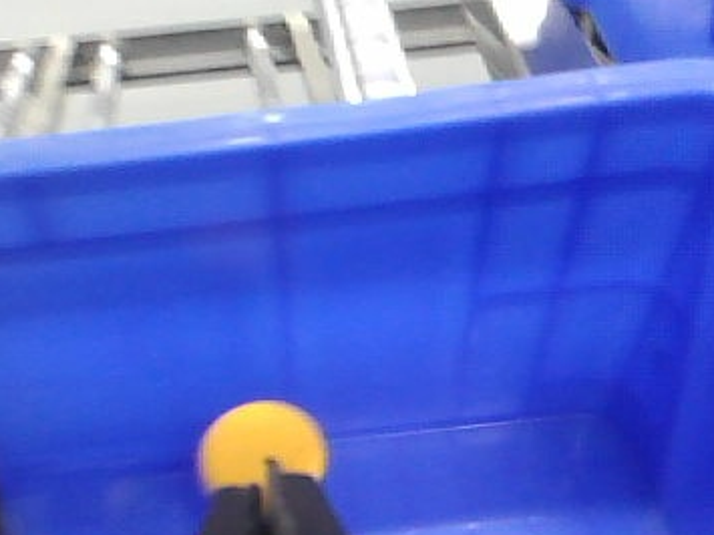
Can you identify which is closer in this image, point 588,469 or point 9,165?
point 9,165

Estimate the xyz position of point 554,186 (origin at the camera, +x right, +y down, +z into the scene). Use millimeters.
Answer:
(59, -24, 307)

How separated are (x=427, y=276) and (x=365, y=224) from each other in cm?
3.5

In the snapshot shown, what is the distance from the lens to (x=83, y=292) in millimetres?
305

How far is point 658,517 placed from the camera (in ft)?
1.237

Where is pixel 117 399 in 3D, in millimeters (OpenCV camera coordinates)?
(-86, 48, 349)

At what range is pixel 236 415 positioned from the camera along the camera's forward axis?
0.312m

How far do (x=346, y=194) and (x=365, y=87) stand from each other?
25.4 cm

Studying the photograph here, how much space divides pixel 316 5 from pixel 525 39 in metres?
0.133

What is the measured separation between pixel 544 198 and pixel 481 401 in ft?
0.350

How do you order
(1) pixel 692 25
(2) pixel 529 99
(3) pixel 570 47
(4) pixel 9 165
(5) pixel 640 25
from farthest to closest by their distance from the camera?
(3) pixel 570 47
(5) pixel 640 25
(1) pixel 692 25
(2) pixel 529 99
(4) pixel 9 165

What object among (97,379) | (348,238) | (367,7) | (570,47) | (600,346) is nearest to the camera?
(348,238)

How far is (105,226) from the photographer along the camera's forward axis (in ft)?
0.938

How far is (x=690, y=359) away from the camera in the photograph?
1.120 feet

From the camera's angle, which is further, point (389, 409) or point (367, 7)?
point (367, 7)

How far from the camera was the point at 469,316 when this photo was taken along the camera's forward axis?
1.140 ft

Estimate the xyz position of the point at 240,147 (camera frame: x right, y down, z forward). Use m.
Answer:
(-0.032, -0.033, 0.275)

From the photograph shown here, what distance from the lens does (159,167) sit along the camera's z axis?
10.78 inches

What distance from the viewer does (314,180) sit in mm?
288

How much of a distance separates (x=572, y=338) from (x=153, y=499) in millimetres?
167

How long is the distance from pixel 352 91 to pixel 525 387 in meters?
0.221

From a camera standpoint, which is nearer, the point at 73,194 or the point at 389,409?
the point at 73,194

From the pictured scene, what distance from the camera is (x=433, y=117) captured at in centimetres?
28.2
